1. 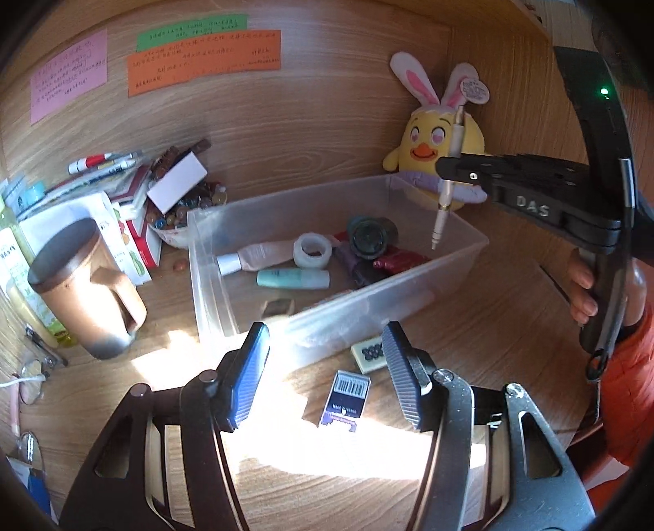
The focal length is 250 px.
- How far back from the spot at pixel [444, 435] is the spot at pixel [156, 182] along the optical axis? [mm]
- 177 mm
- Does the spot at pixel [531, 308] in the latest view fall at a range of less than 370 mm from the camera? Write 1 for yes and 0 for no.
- 1
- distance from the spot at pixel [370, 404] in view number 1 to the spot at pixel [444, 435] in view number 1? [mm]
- 137 mm
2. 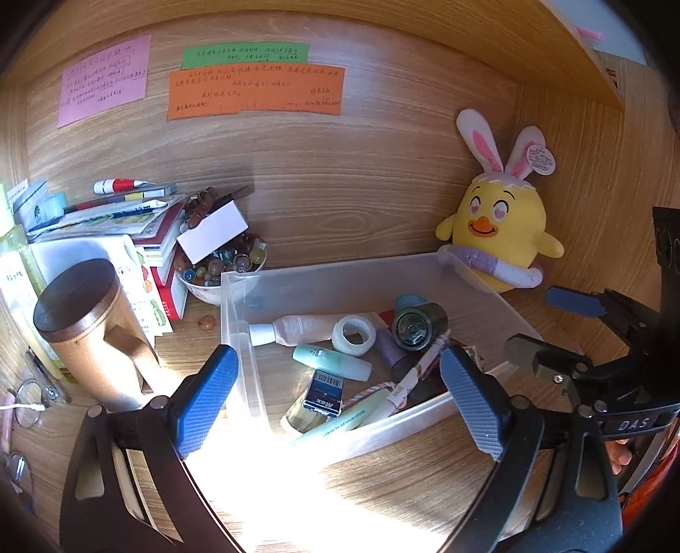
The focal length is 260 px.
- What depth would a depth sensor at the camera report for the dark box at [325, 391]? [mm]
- 191 mm
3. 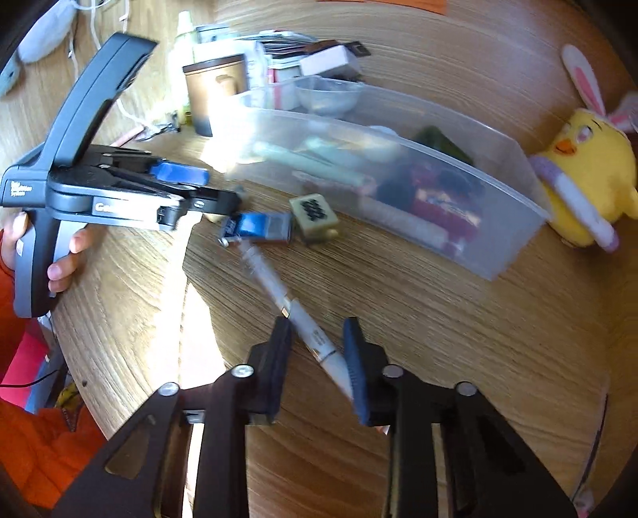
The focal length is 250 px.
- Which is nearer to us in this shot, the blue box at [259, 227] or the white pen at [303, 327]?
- the white pen
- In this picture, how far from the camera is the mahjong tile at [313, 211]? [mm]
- 167 mm
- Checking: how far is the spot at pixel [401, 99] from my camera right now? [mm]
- 215 mm
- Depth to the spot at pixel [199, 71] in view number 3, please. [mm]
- 207 mm
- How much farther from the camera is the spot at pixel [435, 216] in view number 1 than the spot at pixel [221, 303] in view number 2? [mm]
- 83 mm
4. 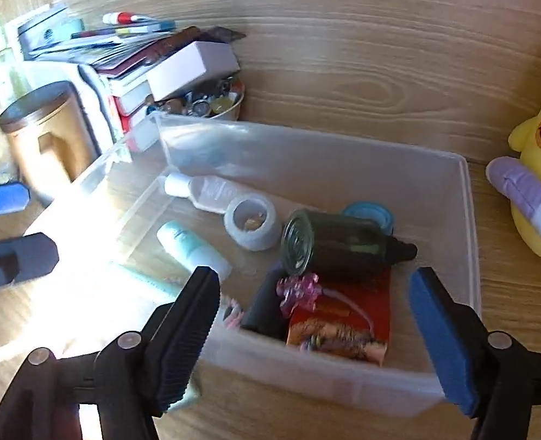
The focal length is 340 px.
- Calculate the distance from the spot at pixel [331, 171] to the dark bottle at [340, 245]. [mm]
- 78 mm
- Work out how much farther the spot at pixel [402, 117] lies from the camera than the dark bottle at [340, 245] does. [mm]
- 127 mm
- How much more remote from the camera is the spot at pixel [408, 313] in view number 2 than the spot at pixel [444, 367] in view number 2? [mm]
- 127 mm
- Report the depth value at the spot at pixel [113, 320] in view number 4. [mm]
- 220 mm
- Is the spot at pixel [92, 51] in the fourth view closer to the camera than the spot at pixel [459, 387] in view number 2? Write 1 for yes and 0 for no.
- 0
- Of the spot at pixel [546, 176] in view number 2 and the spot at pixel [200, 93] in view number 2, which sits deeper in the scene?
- the spot at pixel [546, 176] in view number 2
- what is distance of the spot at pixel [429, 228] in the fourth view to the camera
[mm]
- 245 mm
